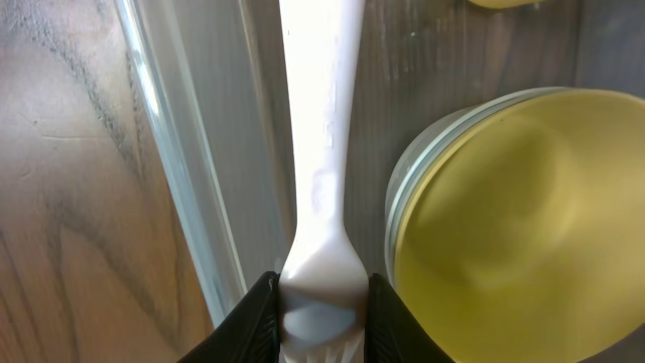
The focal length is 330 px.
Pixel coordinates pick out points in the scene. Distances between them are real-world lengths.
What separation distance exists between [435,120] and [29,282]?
24.0 cm

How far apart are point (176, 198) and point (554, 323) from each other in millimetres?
196

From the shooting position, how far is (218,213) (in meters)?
0.178

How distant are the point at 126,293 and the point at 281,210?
10.4 cm

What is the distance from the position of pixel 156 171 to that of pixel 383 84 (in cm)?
12.4

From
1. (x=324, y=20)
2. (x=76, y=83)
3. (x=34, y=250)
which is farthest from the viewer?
(x=34, y=250)

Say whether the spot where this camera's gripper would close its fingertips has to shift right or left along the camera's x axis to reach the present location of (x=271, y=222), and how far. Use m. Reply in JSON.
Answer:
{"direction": "left", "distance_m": 0.026}

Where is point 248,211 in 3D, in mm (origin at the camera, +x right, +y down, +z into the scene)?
(-39, 17, 179)

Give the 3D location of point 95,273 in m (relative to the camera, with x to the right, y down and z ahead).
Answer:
(-0.127, 0.053, 0.183)

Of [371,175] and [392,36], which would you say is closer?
[392,36]

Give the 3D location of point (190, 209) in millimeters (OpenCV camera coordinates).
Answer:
(-69, 16, 175)

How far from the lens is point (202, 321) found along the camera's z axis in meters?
0.199

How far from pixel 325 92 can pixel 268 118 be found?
0.093 metres

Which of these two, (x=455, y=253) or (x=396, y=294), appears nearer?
(x=396, y=294)

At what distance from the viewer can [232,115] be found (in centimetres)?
16.2

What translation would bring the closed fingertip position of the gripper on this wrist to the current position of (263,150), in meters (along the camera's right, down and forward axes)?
(-0.029, -0.050, 0.074)

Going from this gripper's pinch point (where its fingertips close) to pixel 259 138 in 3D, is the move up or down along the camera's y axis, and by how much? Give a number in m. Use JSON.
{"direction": "up", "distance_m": 0.056}

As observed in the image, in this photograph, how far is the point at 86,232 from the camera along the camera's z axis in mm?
175

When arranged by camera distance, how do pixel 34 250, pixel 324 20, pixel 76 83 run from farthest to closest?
pixel 34 250
pixel 76 83
pixel 324 20

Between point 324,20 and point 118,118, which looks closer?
point 324,20

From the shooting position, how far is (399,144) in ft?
0.570

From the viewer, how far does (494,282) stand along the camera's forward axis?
174mm

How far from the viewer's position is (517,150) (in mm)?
160

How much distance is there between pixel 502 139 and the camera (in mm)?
157

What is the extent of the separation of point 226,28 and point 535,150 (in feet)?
0.520

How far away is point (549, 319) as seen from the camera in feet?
0.507

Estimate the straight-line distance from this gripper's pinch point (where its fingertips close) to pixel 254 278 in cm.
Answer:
10.8
